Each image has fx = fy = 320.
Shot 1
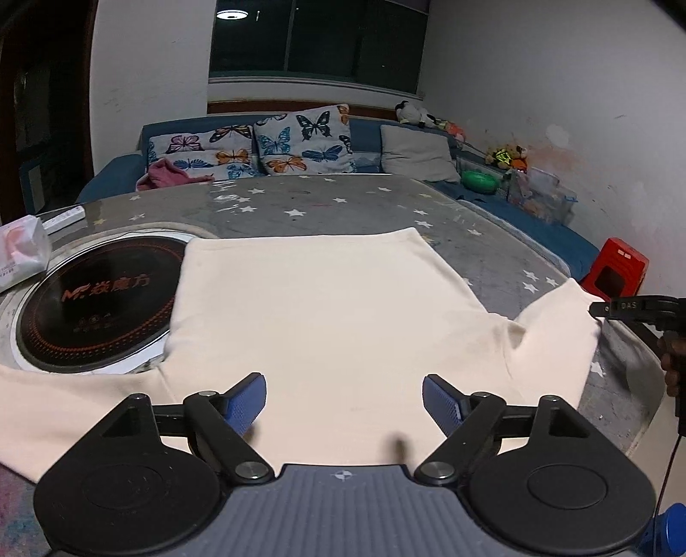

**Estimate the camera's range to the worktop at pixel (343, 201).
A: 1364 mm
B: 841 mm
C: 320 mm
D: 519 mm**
D

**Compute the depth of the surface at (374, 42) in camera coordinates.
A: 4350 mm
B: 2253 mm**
B

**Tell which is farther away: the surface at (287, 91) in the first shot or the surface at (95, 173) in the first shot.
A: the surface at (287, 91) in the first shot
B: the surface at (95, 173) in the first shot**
A

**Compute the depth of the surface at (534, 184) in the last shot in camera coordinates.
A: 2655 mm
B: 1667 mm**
B

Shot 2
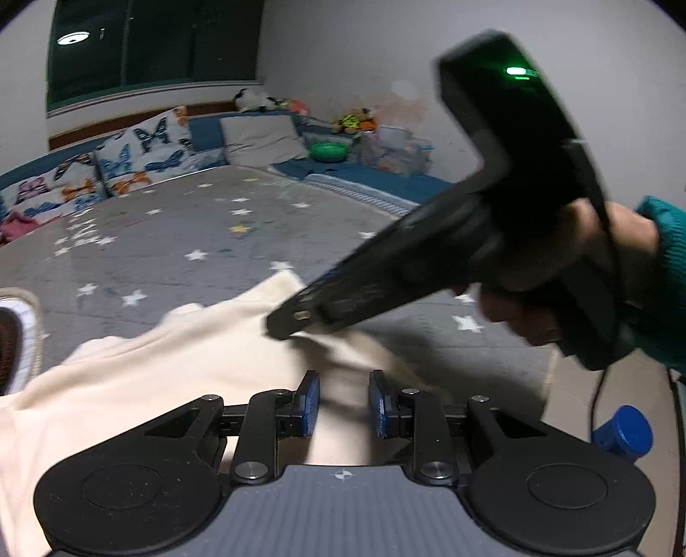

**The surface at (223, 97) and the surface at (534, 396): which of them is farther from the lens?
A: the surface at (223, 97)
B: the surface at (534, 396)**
A

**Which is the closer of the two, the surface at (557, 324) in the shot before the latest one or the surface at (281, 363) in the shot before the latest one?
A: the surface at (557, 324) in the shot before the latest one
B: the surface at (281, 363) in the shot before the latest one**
B

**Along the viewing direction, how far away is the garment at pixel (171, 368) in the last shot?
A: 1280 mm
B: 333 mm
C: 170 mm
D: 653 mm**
C

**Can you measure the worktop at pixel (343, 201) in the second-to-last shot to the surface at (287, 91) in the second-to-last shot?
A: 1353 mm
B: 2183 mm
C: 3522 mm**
B

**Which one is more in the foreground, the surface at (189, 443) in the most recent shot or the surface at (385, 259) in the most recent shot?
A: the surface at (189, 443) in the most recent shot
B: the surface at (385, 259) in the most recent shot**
A

